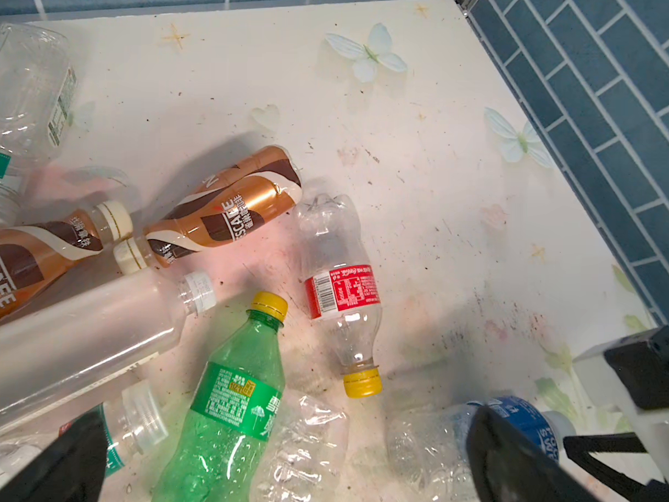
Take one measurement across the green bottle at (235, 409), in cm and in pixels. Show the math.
True span: about 5.7 cm
Edge pixels: (194, 397), (273, 421)
Apparent span = sqrt((273 - 194)^2 + (421 - 397)^2) = 83 px
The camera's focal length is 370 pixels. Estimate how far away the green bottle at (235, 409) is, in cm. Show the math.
Distance from the camera = focal length * true span / apparent span = 370 * 5.7 / 83 = 25.4 cm
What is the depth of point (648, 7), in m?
0.45
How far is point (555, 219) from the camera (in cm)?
48.2
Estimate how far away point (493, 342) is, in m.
0.39
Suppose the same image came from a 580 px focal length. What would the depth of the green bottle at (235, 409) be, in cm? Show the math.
Distance from the camera = focal length * true span / apparent span = 580 * 5.7 / 83 = 39.8 cm
